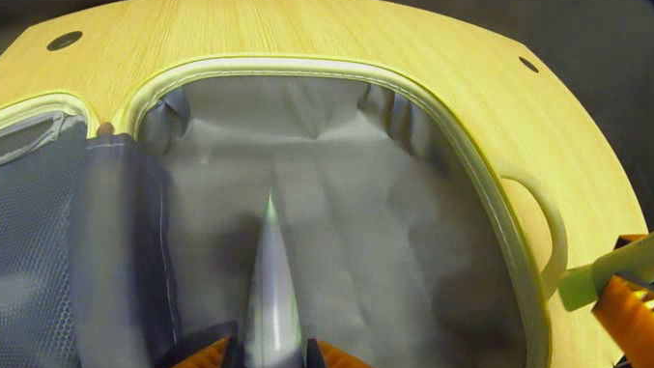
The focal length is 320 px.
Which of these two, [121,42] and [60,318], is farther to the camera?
[121,42]

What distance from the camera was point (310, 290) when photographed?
18.0 centimetres

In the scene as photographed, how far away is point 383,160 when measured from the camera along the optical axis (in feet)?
0.804

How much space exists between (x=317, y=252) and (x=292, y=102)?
12.5cm

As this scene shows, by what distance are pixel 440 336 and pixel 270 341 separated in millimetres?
132

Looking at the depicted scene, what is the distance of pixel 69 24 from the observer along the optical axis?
0.274m

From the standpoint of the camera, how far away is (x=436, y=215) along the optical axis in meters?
0.218

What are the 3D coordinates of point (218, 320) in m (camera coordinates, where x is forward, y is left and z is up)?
(0.150, 0.060, -0.088)

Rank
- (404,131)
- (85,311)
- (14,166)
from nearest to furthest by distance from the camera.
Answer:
1. (85,311)
2. (14,166)
3. (404,131)

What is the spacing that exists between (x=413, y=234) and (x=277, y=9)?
0.385 meters

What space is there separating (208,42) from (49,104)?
20.4cm

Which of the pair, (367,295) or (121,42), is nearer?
(367,295)

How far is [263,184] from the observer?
21.1 cm

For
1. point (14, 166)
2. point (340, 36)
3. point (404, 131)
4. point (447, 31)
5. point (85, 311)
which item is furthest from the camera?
point (447, 31)

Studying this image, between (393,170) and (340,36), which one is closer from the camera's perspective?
(393,170)

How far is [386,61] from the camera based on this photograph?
0.350 meters

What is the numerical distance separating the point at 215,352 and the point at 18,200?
169 mm

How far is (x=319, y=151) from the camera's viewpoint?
0.238 metres

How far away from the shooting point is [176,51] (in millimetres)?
274

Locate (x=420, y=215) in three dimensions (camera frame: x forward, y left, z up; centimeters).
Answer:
(22.3, -7.1, -2.6)

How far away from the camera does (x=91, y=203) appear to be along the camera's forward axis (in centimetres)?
11.2

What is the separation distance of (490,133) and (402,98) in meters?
0.178

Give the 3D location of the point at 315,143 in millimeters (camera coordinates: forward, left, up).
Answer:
(241, 9, 37)
